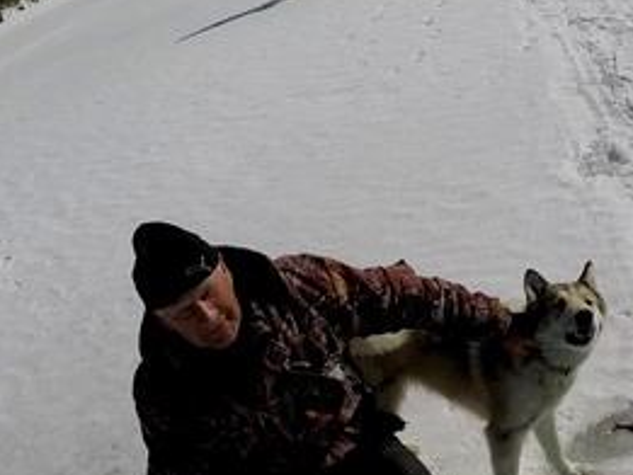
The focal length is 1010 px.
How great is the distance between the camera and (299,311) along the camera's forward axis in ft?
12.5

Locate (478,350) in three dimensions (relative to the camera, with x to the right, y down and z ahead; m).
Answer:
(0.68, 0.47, 4.18)

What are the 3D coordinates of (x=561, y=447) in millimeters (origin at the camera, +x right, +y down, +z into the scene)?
(1153, 989, 4618)

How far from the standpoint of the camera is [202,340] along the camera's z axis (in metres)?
3.41

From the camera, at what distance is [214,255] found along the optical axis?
3.43 metres

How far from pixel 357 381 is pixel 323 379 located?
225mm

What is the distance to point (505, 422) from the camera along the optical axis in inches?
165

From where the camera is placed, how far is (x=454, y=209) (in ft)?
26.2

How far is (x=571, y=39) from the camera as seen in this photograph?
1158 centimetres

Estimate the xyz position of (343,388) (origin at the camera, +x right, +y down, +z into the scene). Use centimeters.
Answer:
(10, 58, 383)

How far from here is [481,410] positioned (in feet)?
14.1

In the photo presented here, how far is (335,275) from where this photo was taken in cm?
395

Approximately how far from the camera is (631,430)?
4.74m

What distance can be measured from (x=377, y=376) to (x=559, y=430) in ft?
4.00
